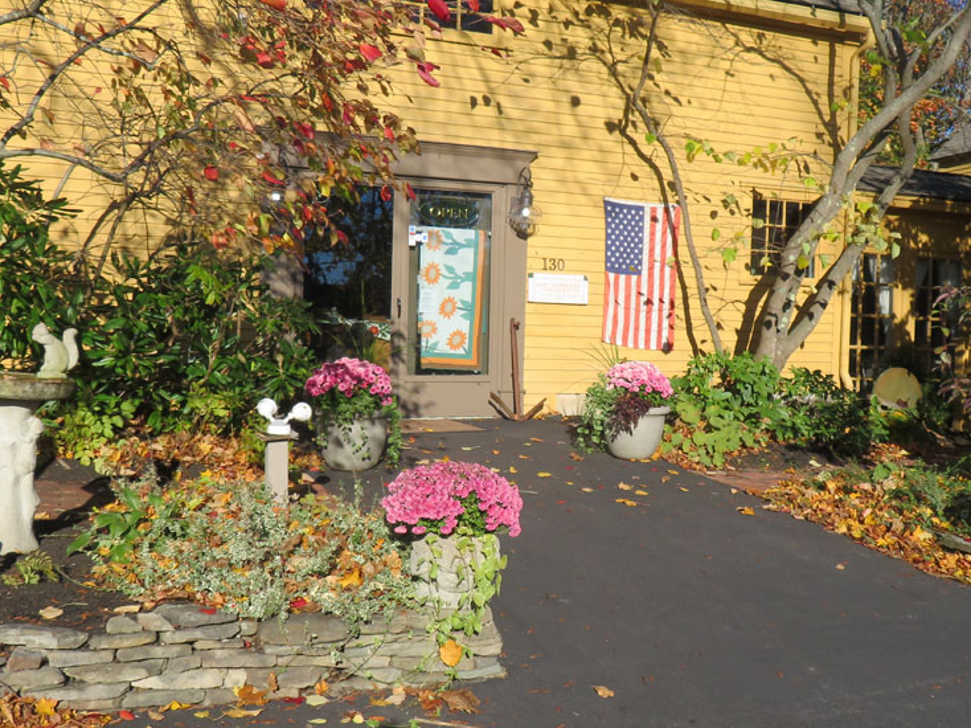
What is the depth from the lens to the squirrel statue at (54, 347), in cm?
502.0
